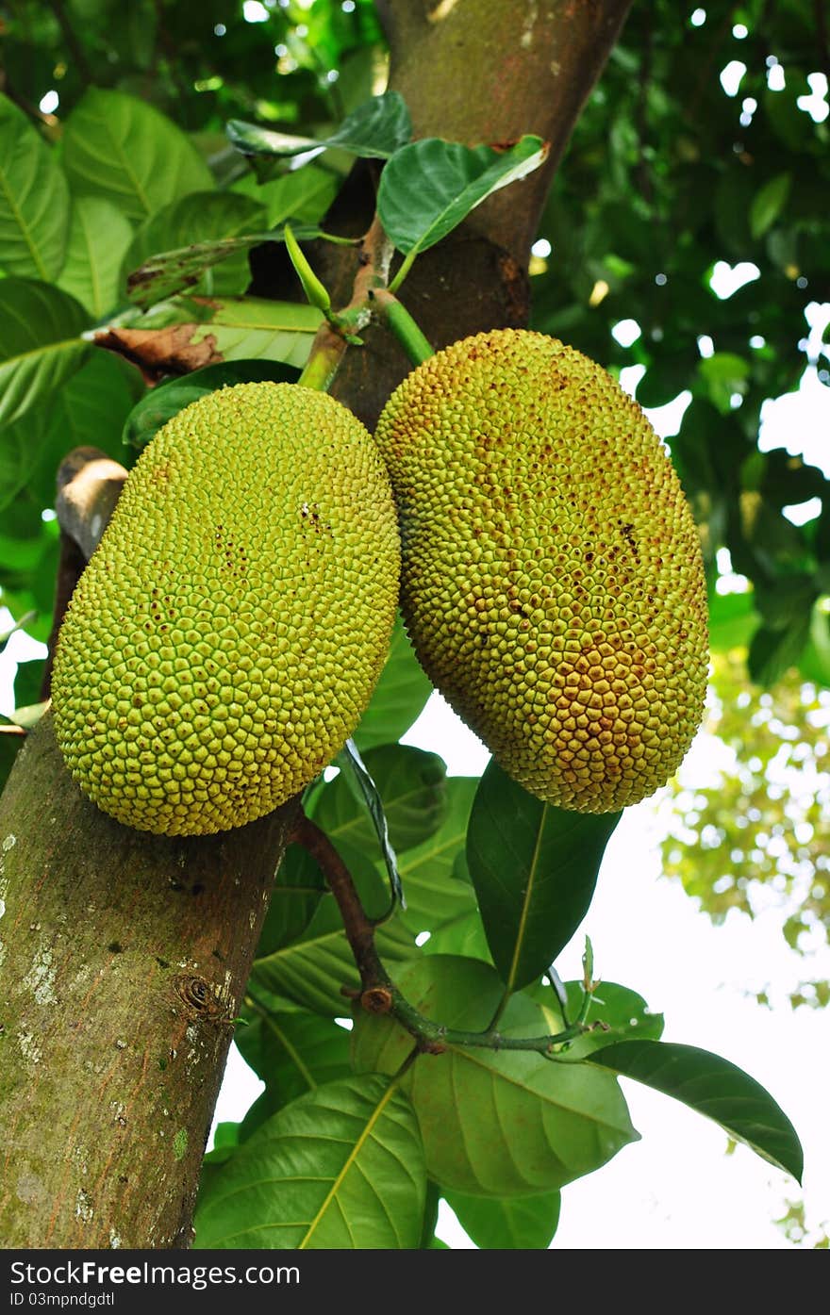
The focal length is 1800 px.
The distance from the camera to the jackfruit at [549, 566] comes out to 111.5 cm.
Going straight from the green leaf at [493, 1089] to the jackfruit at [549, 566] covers 38.0 cm.
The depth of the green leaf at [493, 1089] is 124.6 cm.
